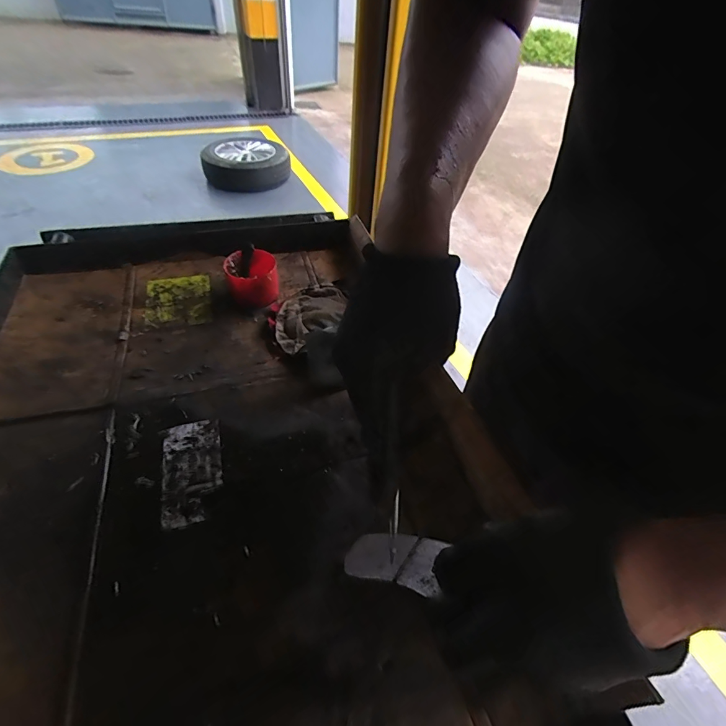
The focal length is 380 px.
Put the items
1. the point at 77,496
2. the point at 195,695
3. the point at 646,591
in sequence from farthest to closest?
the point at 77,496 > the point at 195,695 > the point at 646,591

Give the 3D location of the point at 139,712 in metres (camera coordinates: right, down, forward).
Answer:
(-0.136, 0.213, 0.232)

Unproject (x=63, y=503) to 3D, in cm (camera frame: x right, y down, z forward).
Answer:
(-24.9, 11.7, 31.6)

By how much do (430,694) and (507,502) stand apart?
5.35 inches

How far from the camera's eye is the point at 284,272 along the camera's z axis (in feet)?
1.831

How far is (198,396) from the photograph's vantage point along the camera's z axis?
39.5 cm

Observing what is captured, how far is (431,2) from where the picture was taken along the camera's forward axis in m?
0.280

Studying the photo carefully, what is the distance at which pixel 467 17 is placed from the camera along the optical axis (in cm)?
27.8

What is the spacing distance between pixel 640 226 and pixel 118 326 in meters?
0.563

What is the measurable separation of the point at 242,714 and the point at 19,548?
20.8 centimetres

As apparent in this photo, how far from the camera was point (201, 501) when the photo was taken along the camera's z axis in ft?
1.069

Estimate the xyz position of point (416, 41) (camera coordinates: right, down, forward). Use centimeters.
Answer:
(4.1, -24.6, 29.0)

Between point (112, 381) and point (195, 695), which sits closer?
point (195, 695)

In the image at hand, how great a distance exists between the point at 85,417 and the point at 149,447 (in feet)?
0.243

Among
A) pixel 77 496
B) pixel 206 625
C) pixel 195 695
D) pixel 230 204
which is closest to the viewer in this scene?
pixel 195 695

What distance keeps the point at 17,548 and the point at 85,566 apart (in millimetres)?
54

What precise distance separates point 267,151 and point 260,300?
8.152 feet

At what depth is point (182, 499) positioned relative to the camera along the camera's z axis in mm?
326

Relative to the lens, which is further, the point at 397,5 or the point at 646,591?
the point at 397,5

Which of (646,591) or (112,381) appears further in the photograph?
(112,381)

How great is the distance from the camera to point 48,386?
389 millimetres

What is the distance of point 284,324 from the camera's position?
18.63 inches

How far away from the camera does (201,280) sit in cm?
53.2
